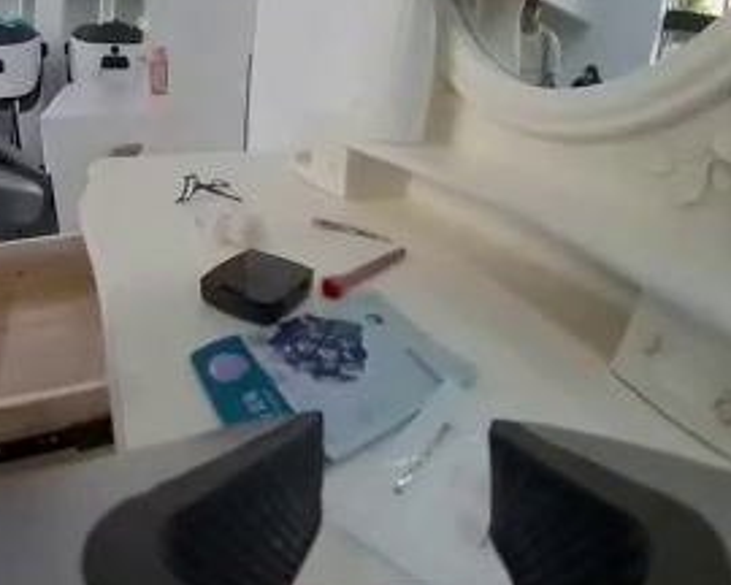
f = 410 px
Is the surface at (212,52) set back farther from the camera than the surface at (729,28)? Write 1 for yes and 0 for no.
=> 1
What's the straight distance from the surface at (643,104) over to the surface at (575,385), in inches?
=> A string stretched from the surface at (643,104) to the surface at (575,385) would measure 9.8 inches.
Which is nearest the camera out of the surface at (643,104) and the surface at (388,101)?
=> Looking at the surface at (643,104) and the surface at (388,101), the camera sits closer to the surface at (643,104).
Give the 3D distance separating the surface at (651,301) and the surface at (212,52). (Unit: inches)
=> Between the surface at (651,301) and the surface at (212,52), the distance is 49.8 inches.
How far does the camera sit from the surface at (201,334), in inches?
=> The camera sees the surface at (201,334) at a depth of 10.8 inches.
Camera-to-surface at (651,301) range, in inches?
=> The range from the camera to the surface at (651,301) is 9.3 inches.
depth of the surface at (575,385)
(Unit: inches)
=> Measured from the camera, the surface at (575,385) is 10.3 inches away.
